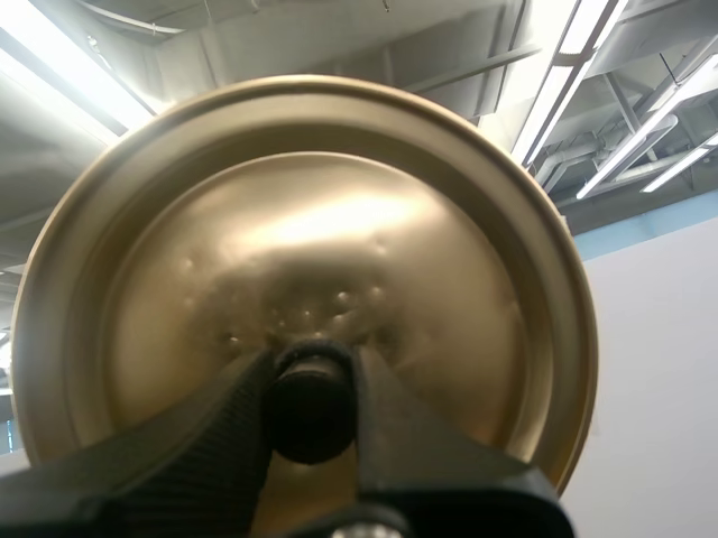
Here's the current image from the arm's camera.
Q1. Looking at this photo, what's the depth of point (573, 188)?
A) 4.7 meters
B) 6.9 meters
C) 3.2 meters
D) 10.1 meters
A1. A

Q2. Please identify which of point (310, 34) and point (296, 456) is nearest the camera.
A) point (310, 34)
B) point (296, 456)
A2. B

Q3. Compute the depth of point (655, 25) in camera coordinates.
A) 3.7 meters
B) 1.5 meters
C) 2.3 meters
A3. C

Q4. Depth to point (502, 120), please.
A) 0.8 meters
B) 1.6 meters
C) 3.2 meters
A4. C

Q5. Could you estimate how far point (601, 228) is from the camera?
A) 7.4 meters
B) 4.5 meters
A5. B

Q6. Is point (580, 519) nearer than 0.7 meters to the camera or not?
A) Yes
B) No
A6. A

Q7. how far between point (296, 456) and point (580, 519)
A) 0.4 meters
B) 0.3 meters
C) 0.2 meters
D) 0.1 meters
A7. A

